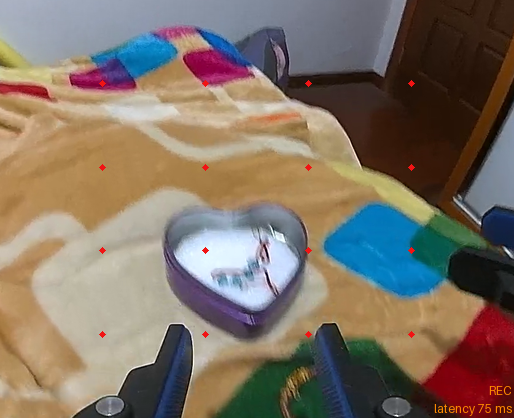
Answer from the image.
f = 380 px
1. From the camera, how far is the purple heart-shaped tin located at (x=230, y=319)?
222 mm.
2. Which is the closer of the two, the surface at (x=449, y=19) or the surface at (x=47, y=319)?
The surface at (x=47, y=319).
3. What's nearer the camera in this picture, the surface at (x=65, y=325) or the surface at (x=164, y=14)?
The surface at (x=65, y=325).
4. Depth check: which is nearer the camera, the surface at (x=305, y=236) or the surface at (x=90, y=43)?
The surface at (x=305, y=236).
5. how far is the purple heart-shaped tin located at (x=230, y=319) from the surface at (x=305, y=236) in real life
82 mm.
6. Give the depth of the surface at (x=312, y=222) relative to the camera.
319 mm.
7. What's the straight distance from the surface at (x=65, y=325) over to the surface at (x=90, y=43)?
1301 mm.
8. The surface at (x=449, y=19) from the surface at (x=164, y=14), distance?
1365 mm.
